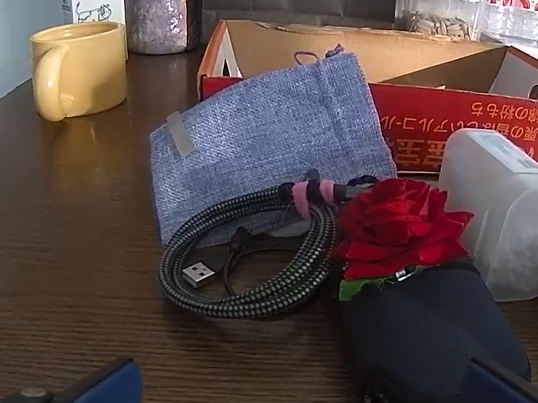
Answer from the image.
On which side should I place a label so it stays clear of the cardboard box at 502,96, left or right? -> left
Viewing this photo upside down, on which side of the yellow mug at 79,63 does the red rose at 398,227 appear: left or right? -> left
If the red rose at 398,227 and the yellow mug at 79,63 swapped places, would the red rose at 398,227 look bigger to the camera afterward? -> no
Because of the cardboard box at 502,96, which side of the frame is the risky lane, right or left? -> right
Which side should I shove the red rose at 398,227 from, right or left, so it slides out of the frame across the more distant side edge? -> right
If the photo were flipped upside down, which of the red rose at 398,227 or the yellow mug at 79,63 would end up nearer the top edge? -> the red rose
